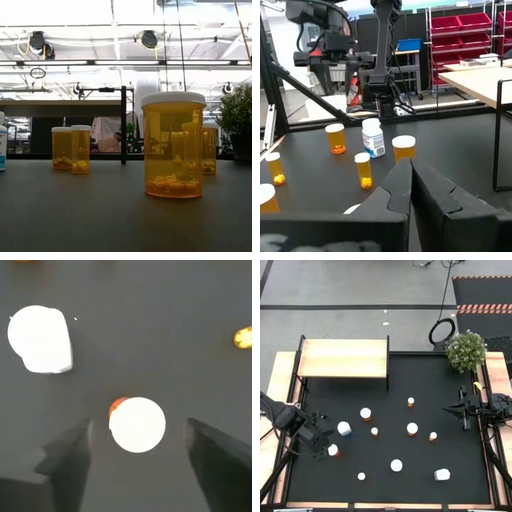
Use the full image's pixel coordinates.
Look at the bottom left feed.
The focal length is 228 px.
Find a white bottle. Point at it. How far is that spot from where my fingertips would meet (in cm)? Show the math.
Where the fingertips would meet: at (137, 428), depth ≈ 11.0 cm
White bottle: at (40, 339), depth ≈ 15.3 cm
Forward = object depth - fingertip depth = 15.3 - 11.0 = 4.3 cm
Right of the fingertips ≈ -6.2 cm
Down from the fingertips ≈ -5.2 cm
Distance = √(forward² + right² + down²) = √(4.3² + (-6.2)² + (-5.2)²) = 9.2 cm
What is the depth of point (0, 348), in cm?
22.8
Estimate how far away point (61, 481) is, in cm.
6.6
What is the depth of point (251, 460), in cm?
6.3
